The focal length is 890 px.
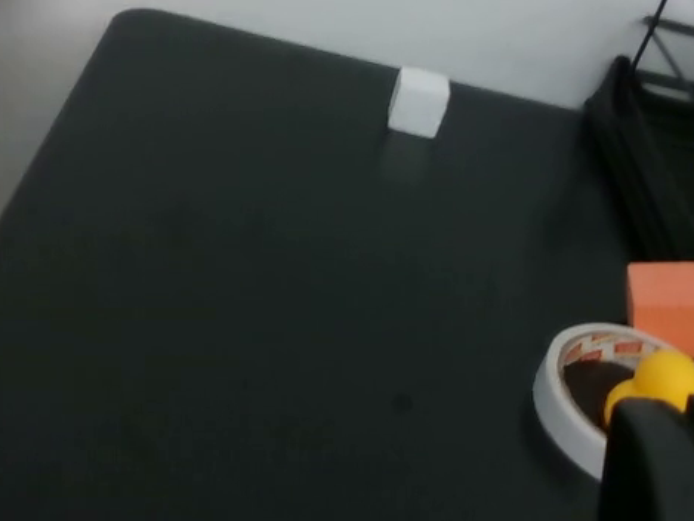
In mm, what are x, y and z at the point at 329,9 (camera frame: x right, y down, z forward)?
(-14, -194, 685)

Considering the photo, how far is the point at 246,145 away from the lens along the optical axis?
1.818 feet

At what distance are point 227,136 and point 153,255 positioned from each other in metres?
0.129

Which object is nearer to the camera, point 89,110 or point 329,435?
point 329,435

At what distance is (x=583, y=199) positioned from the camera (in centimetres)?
60.2

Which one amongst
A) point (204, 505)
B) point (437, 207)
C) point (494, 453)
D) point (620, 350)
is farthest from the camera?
point (437, 207)

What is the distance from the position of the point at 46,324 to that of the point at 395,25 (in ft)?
1.312

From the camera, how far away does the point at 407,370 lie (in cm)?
43.4

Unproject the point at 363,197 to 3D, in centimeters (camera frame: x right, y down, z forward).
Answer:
(1.0, -3.8, 54.0)

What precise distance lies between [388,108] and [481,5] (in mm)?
123

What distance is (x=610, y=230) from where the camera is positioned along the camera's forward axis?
58.0cm

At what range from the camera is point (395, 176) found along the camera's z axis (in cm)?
56.7

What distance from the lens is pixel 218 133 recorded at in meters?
0.557

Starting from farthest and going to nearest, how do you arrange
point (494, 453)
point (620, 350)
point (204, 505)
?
point (620, 350) → point (494, 453) → point (204, 505)

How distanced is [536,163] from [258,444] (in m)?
0.333

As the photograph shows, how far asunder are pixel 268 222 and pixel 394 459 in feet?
0.544

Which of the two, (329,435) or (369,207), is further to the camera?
(369,207)

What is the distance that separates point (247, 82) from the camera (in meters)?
0.616

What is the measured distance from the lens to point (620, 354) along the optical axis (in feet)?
1.555

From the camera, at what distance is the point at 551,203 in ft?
1.932

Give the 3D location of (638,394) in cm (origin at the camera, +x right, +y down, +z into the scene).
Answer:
(14.1, 6.5, 43.9)

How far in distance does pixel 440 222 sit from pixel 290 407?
0.608ft

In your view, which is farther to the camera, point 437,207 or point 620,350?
point 437,207
